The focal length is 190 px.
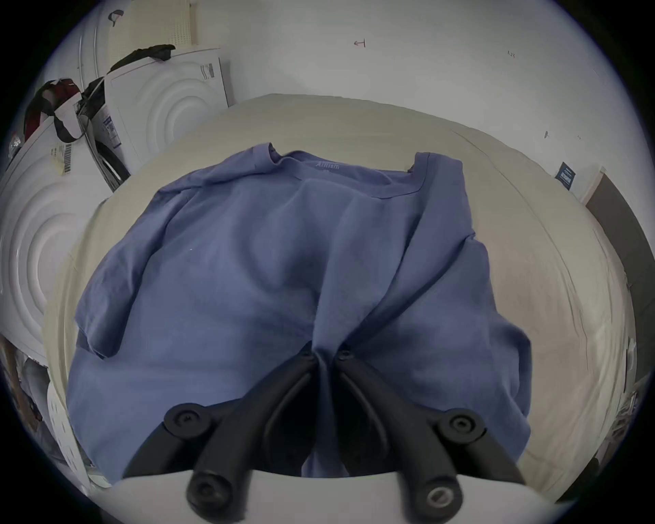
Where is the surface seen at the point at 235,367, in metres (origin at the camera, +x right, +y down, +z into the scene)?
(-0.056, 0.063, 0.097)

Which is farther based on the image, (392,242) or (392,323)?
(392,242)

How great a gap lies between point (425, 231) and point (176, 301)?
19.8 centimetres

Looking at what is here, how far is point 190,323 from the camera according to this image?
0.363 ft

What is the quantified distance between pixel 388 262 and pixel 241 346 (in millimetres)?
107

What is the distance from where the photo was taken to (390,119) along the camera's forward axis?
36.5cm

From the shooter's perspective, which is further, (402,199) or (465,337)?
(402,199)

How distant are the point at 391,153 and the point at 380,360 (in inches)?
10.36

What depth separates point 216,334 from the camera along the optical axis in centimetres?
10.7

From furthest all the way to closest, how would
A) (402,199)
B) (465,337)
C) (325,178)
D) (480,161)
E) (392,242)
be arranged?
1. (480,161)
2. (325,178)
3. (402,199)
4. (392,242)
5. (465,337)

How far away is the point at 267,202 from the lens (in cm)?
16.3

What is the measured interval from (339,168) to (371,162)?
61 millimetres

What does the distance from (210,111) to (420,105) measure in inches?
35.12

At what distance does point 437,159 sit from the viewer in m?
0.162

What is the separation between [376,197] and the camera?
161 mm

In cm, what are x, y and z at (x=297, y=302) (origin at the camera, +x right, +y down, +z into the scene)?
(-1.9, 2.5, 11.8)

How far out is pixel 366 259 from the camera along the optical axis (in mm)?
122

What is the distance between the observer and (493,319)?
10.4 centimetres

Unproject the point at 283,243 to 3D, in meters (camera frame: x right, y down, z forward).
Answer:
(-0.032, -0.014, 0.137)

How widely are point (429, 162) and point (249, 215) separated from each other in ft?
0.607

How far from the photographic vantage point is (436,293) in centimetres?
11.2

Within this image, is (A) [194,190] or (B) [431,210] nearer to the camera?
(B) [431,210]

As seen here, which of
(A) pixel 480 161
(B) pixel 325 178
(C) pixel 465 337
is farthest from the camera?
(A) pixel 480 161
